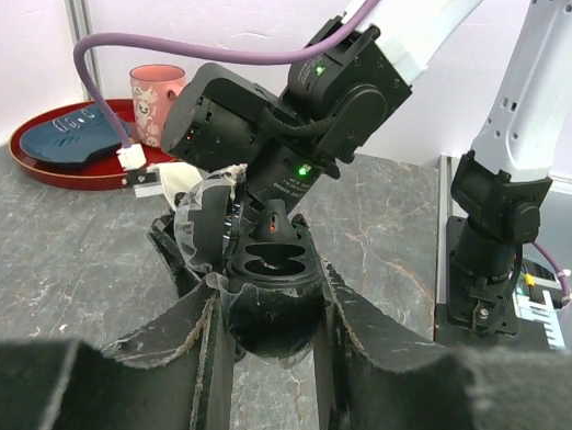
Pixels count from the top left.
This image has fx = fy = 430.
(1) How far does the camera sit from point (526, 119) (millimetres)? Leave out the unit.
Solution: 386
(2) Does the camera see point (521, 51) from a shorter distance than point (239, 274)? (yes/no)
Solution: No
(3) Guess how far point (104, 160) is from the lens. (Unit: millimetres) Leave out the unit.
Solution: 670
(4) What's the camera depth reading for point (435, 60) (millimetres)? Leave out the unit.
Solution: 698
